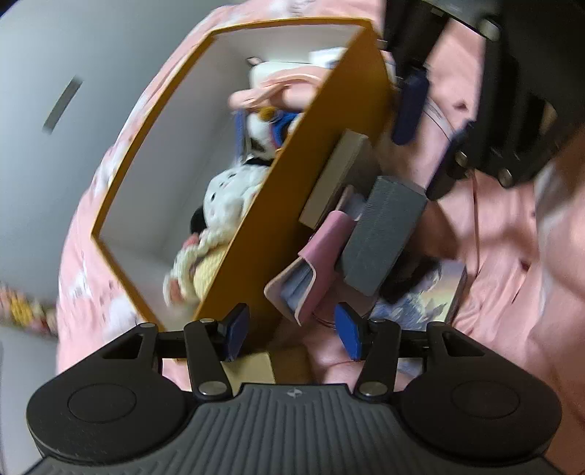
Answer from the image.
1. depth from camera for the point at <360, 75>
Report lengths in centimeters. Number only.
18.9
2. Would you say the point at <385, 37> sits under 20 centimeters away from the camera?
yep
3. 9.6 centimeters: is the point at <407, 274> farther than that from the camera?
yep
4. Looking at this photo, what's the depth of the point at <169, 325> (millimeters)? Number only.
200
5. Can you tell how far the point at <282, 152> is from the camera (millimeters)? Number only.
170
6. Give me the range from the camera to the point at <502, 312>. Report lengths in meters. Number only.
0.140
